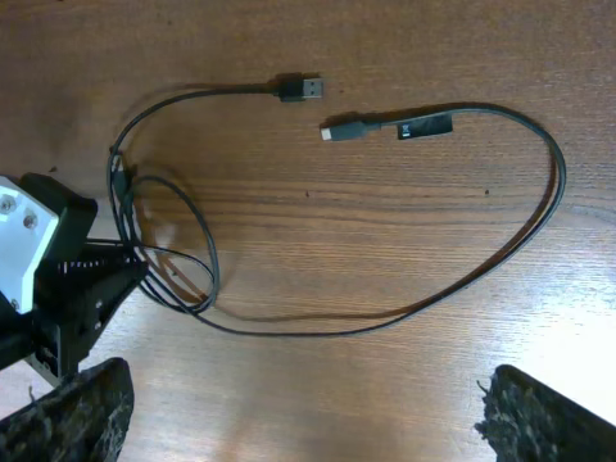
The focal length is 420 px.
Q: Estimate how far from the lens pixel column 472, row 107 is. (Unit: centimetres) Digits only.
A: 26.1
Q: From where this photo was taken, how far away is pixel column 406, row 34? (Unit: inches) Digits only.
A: 10.2
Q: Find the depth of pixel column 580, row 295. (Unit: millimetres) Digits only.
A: 284
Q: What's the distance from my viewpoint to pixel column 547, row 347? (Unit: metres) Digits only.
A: 0.303
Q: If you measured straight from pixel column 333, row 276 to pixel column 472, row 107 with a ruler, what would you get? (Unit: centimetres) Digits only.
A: 15.7
